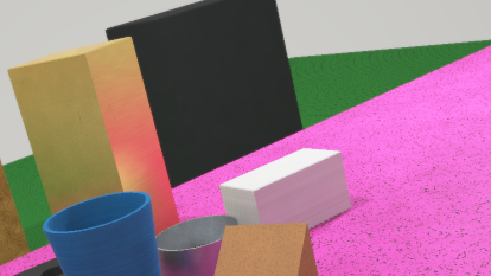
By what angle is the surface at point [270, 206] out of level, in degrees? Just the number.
90
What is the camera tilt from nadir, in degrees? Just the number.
77
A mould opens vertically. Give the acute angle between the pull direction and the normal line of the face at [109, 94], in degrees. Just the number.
90
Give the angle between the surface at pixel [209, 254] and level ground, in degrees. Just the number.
90
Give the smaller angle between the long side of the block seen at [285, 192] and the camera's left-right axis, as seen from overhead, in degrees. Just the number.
38
